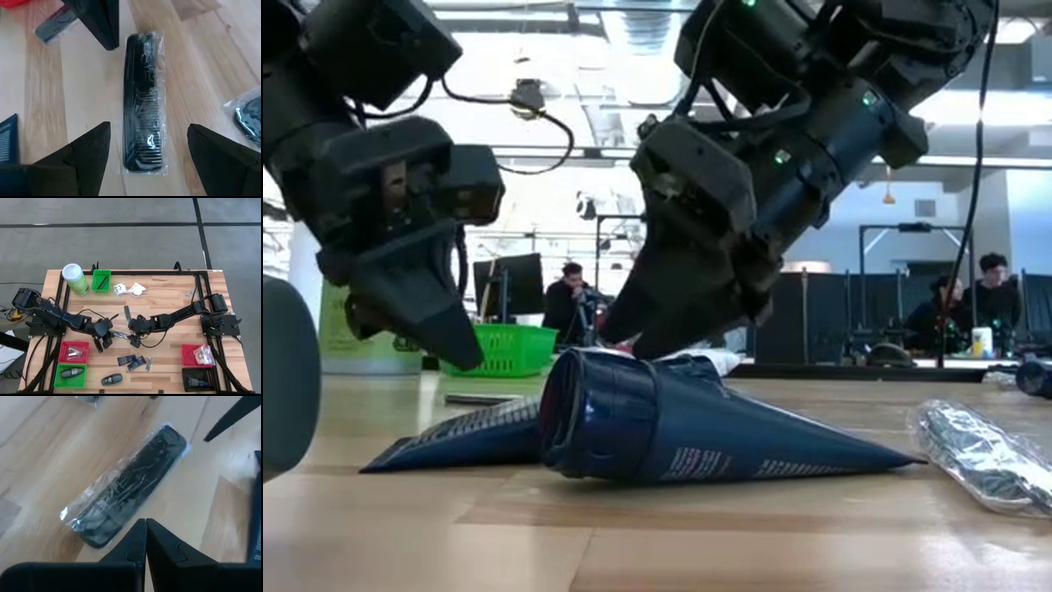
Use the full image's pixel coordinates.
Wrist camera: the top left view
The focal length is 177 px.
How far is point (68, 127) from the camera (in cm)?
16.0
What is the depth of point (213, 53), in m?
0.152
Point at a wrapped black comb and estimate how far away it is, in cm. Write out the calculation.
Pixel: (143, 101)
Opposite edges: (123, 103), (166, 103)
Size in the image = 166 − 123 = 43 px
Actual size ≈ 3.6 cm
Depth = focal length × actual size ÷ size in the image = 177 × 3.6 ÷ 43 = 14.8 cm
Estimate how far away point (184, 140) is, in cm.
13.3
